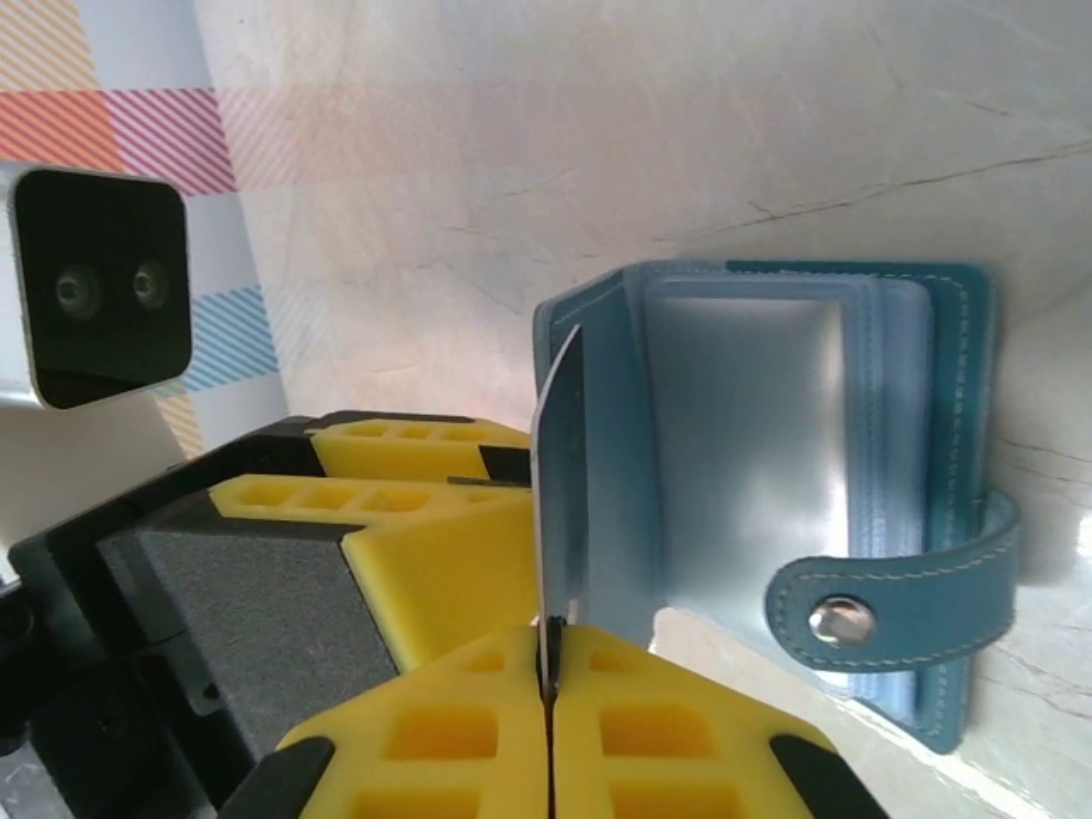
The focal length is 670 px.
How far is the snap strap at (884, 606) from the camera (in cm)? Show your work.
True span: about 4.1 cm
Edges: (782, 643), (1015, 561)
Span in the image = sqrt((1015 - 782)^2 + (643 - 561)^2) = 247 px
Depth = focal length * true span / span in the image = 670 * 4.1 / 247 = 11.1 cm
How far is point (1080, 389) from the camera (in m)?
0.11
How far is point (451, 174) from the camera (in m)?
0.26
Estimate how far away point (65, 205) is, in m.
0.12
